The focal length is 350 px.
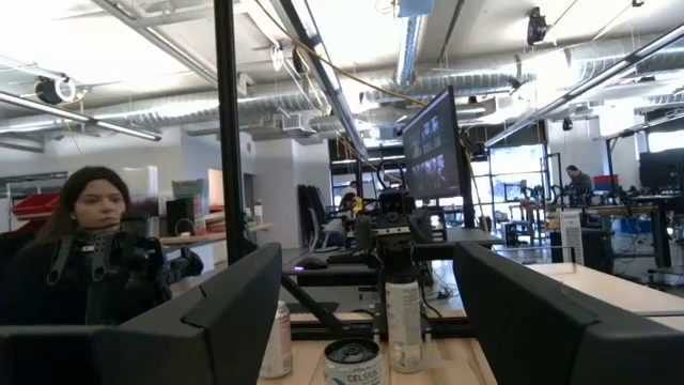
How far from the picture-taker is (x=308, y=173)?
18.821ft

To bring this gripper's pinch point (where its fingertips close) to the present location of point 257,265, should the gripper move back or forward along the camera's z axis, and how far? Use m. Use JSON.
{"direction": "back", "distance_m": 0.022}

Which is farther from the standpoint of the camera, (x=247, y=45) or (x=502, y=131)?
(x=502, y=131)

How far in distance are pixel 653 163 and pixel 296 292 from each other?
5089 mm

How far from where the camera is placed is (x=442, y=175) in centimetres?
121.5

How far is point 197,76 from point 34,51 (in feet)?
5.089

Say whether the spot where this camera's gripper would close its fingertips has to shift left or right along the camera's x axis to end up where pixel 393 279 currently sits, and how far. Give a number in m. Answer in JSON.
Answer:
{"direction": "right", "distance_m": 0.087}

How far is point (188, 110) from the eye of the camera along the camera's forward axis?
4.603 meters

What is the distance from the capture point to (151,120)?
4772 millimetres

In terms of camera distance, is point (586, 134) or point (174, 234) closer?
point (174, 234)

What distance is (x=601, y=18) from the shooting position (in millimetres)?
3632

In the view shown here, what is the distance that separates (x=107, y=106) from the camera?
476.8cm

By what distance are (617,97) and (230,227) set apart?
5.998m

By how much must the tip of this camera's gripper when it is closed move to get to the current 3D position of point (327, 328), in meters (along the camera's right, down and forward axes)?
(-0.033, 0.280, 0.661)

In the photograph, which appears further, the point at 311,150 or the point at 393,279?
the point at 311,150

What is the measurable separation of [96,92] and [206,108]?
1458 millimetres

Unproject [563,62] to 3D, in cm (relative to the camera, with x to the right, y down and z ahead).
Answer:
(270.5, -157.7, 412.2)

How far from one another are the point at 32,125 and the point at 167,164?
185.5 centimetres

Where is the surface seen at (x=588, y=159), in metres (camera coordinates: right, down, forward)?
(3.678, -0.506, 5.056)

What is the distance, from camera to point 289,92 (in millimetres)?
4673

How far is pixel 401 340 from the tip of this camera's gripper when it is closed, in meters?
0.539

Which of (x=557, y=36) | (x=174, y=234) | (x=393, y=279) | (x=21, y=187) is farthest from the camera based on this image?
(x=21, y=187)

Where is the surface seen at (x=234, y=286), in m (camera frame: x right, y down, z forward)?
(-0.022, 0.020, 0.075)

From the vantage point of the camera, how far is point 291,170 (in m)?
5.767

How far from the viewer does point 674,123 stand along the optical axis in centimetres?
483.4

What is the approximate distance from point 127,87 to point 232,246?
4.719 m

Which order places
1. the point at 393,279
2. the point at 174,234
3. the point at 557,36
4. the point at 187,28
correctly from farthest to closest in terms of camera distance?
the point at 557,36
the point at 187,28
the point at 174,234
the point at 393,279
